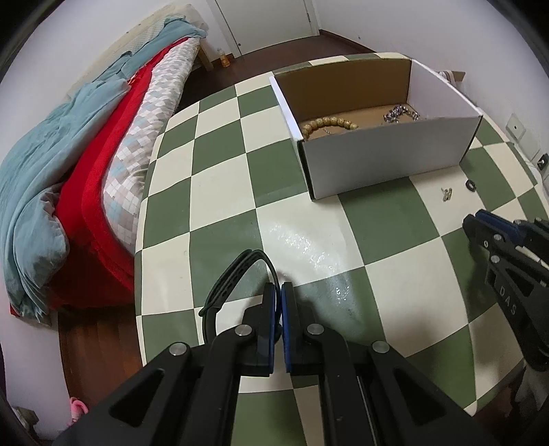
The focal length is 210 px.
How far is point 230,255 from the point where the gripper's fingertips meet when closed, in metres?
0.068

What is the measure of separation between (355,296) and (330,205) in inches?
3.13

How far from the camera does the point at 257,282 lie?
0.167 meters

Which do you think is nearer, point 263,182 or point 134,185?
point 263,182

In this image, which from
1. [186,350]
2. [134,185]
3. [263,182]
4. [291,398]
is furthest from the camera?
[134,185]

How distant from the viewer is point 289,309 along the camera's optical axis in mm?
94

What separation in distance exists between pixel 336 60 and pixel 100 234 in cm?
53.3

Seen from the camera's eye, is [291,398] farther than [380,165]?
No

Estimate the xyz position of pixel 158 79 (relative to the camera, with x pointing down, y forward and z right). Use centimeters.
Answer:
(-56.3, 52.7, -43.2)

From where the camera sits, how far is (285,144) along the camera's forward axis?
221 millimetres

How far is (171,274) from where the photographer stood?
19.3 centimetres

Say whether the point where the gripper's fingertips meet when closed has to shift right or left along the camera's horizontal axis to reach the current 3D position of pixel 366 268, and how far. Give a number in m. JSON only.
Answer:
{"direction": "right", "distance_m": 0.069}

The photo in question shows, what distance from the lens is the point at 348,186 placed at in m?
0.171

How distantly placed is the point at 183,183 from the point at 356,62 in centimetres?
25.1

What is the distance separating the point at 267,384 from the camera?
0.431 feet

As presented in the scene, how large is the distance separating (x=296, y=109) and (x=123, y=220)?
30.5 centimetres

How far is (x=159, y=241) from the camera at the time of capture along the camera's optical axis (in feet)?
0.706

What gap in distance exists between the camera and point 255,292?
6.46 inches

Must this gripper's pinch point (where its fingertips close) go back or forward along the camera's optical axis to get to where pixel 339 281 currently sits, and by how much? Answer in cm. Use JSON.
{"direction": "forward", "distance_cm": 2.0}

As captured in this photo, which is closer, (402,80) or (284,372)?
(284,372)

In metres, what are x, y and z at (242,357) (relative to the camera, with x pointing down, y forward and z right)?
(0.045, 0.066, -0.012)

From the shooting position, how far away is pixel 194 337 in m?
0.161

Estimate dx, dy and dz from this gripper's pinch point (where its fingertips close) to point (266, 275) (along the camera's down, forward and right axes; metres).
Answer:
(-0.001, 0.038, -0.008)

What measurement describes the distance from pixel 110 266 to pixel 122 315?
0.608 meters

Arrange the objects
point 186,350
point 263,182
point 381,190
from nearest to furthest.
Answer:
1. point 186,350
2. point 381,190
3. point 263,182

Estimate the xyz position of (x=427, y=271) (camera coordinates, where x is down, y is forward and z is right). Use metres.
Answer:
(0.030, 0.133, 0.119)

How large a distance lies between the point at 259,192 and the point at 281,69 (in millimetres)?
295
